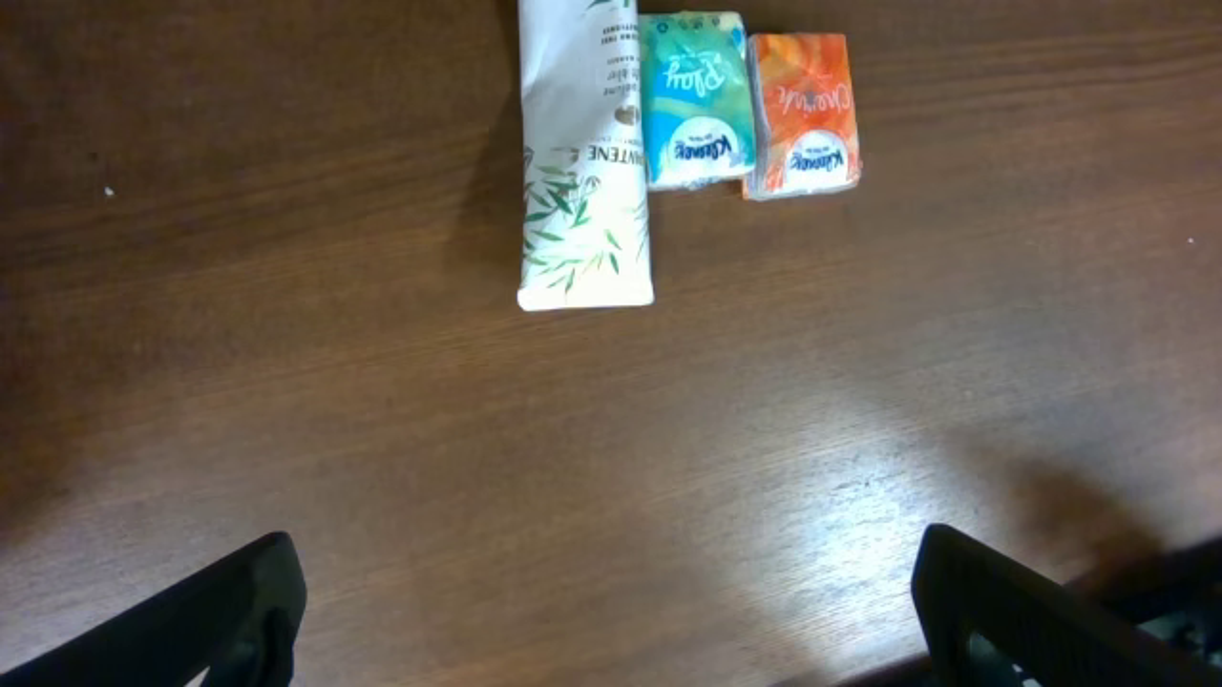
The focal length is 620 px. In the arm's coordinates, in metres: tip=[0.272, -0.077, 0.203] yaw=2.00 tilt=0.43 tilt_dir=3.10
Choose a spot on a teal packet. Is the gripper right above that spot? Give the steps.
Teal packet: at (697, 123)
Going straight down, the gripper lands at: (522, 379)
Gap right in the image ≈ 0.077 m
Gap up in the image ≈ 0.120 m
Image right, in the arm's axes = (cos(yaw), sin(yaw)) = (cos(2.00), sin(2.00)) = (-0.416, 0.909)
Image up, in the arm's axes = (-sin(yaw), cos(yaw)) = (-0.909, -0.416)
Move = gap right × image right + gap up × image up = 0.077 × (-0.416, 0.909) + 0.120 × (-0.909, -0.416) = (-0.141, 0.020) m
New position = tip + move = (0.272, -0.077) + (-0.141, 0.020) = (0.131, -0.057) m
Length of the move = √((-0.141)² + 0.020²) = 0.142 m
Lined up (within 0.02 m)? 0.142 ≥ 0.02, so no
